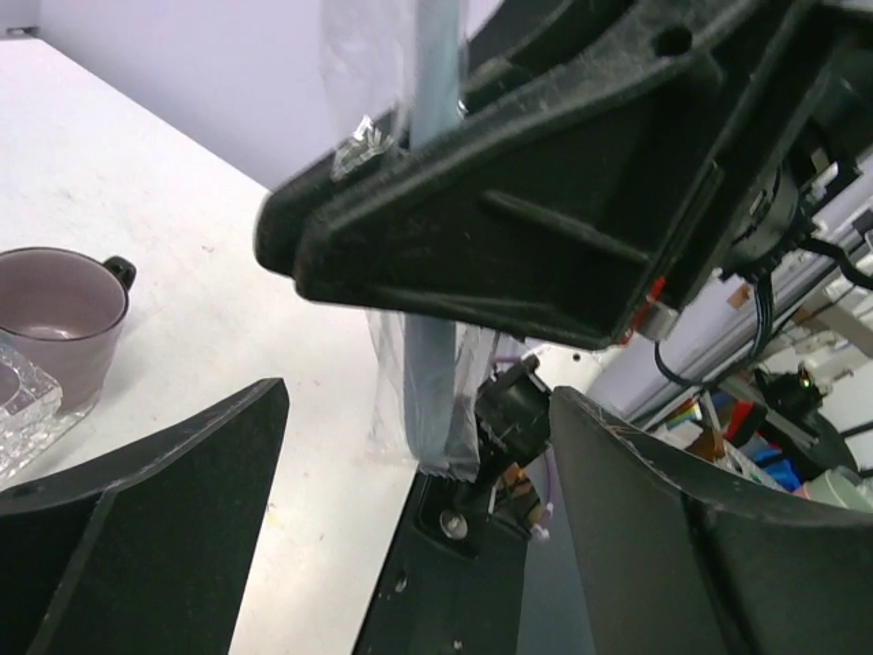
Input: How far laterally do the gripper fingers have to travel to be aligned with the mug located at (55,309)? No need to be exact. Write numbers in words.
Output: Twenty-nine centimetres to the left.
